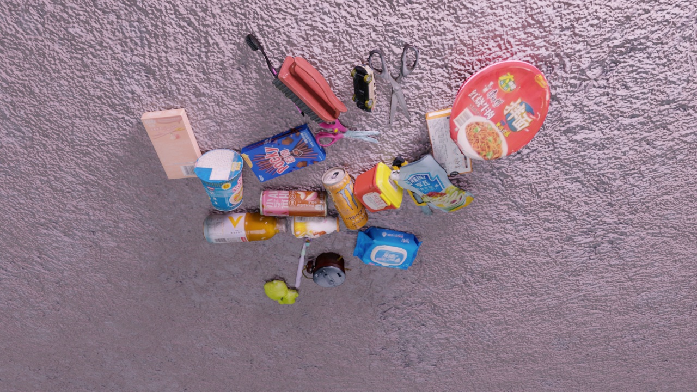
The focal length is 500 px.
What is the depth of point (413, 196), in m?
1.095
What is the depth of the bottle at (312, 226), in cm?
114.8
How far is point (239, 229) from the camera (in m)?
1.120
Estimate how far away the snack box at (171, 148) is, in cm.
102.9
